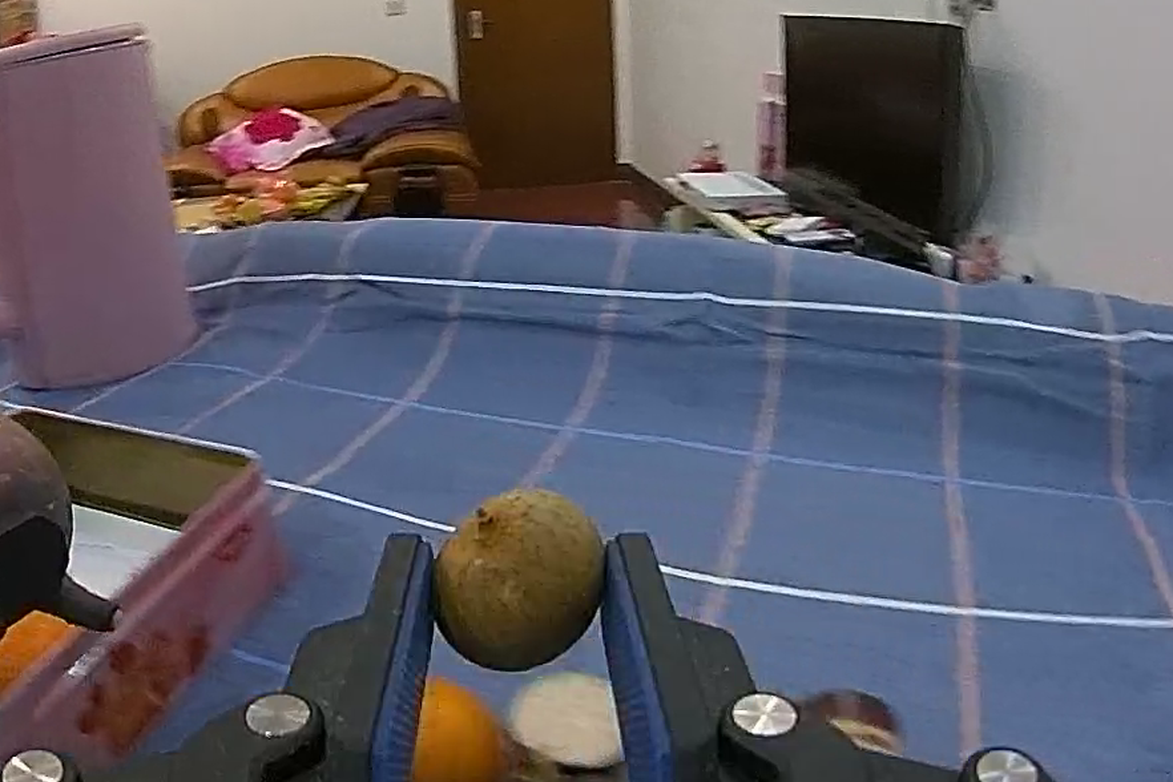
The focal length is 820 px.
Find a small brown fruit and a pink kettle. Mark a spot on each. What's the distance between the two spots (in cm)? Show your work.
Small brown fruit: pixel (518, 573), depth ≈ 10.9 cm
Pink kettle: pixel (89, 303), depth ≈ 45.0 cm
Offset in the image plane ≈ 26.2 cm
Depth offset = 45.0 - 10.9 = 34.1 cm
Total distance = sqrt(offset in the image plane^2 + depth offset^2) = sqrt(26.2^2 + 34.1^2) = 43.0 cm
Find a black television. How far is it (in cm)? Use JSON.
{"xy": [873, 88], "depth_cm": 161.9}
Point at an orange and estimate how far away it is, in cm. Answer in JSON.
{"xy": [459, 754], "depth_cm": 18.1}
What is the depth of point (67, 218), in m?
0.430
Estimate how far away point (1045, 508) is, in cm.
28.6
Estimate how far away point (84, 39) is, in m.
0.404
